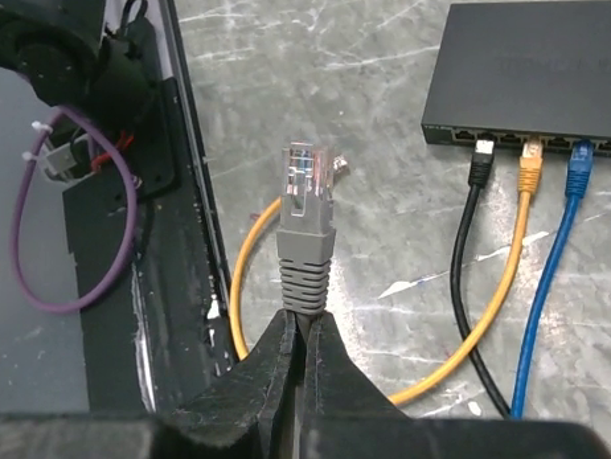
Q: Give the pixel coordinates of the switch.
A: (571, 69)
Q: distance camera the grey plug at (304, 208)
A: 12.4 centimetres
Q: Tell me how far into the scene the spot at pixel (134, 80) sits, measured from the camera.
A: 44.0 centimetres
